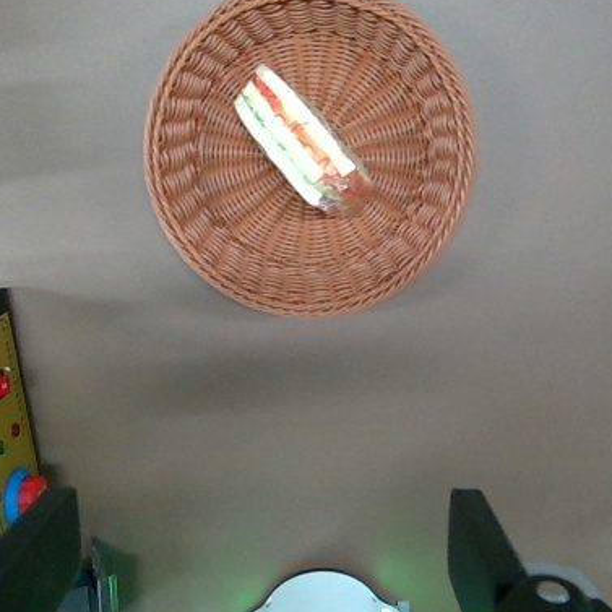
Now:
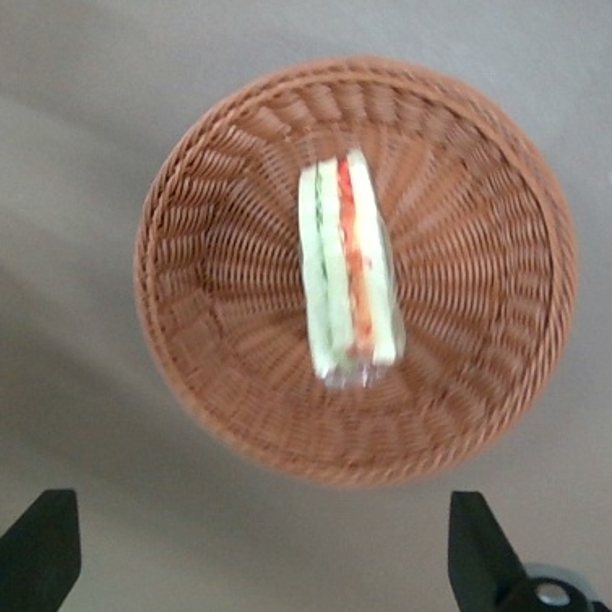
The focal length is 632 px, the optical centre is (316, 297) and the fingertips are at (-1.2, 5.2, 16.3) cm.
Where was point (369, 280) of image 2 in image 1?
[311, 131]
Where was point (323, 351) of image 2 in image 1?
[308, 189]
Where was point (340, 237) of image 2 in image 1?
[279, 121]
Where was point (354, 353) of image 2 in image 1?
[327, 178]
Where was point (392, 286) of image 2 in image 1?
[331, 131]
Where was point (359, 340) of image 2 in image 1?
[326, 169]
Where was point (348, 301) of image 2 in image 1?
[305, 152]
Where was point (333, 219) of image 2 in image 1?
[269, 114]
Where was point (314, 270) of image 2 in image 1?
[274, 150]
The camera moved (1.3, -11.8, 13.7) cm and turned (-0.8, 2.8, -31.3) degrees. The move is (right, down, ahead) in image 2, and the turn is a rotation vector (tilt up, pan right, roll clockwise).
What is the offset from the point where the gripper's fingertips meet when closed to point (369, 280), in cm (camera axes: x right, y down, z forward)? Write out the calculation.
Match in image 1: (311, 131)
Lens distortion: small
Without the rotation = (311, 131) rotated by (0.8, -2.8, 31.3) degrees = (371, 136)
Shift in y = 136 - 280 = -144 px
Pixels from centre = 136 - 297 = -161 px
Depth = (focal length * move down - pixels from centre * move ahead) / shift = (632 * (-11.8) - (-161) * 13.7) / (-144) = (-7457.6 - (-2205.7)) / (-144) = -5251.9 / (-144) = 36.5 cm
Right of the camera = (x - centre x) * depth / focal length = (369 - 316) * 36.5 / 632 = 3.1 cm
Down from the camera = (y - centre y) * depth / focal length = (280 - 297) * 36.5 / 632 = -1.0 cm
Offset = (right, down, depth) - fingertips = (3.1, -1.0, 36.5) - (-1.2, 5.2, 16.3) = (4.3, -6.2, 20.2) cm
Is that point where the fingertips would close? no
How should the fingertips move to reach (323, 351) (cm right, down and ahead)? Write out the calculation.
Match in image 1: (308, 189)
Lens distortion: small
Without the rotation = (308, 189) rotated by (0.8, -2.8, 31.3) degrees = (338, 184)
Shift in y = 184 - 351 = -167 px
Pixels from centre = 184 - 297 = -113 px
Depth = (focal length * move down - pixels from centre * move ahead) / shift = (632 * (-11.8) - (-113) * 13.7) / (-167) = (-7457.6 - (-1548.1)) / (-167) = -5909.5 / (-167) = 35.4 cm
Right of the camera = (x - centre x) * depth / focal length = (323 - 316) * 35.4 / 632 = 0.4 cm
Down from the camera = (y - centre y) * depth / focal length = (351 - 297) * 35.4 / 632 = 3.0 cm
Offset = (right, down, depth) - fingertips = (0.4, 3.0, 35.4) - (-1.2, 5.2, 16.3) = (1.6, -2.2, 19.1) cm
Is that point where the fingertips would close? no
